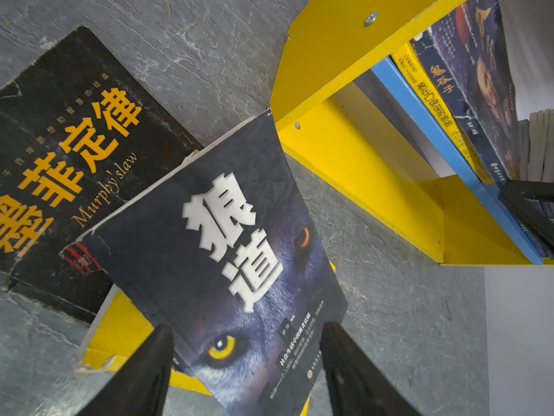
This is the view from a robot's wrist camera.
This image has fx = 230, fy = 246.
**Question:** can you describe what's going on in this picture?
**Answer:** a few books are lying on a grey, worn-looking surface, with dark covers on the ones on top. a bright yellow shelf or rack on the right holds more books. two dark gripper fingers poke in from the bottom edge.

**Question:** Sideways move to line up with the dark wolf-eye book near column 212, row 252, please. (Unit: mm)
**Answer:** Roughly 20 mm to the left.

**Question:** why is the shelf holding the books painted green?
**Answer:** it's not green, it's yellow

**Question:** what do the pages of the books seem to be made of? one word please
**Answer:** paper

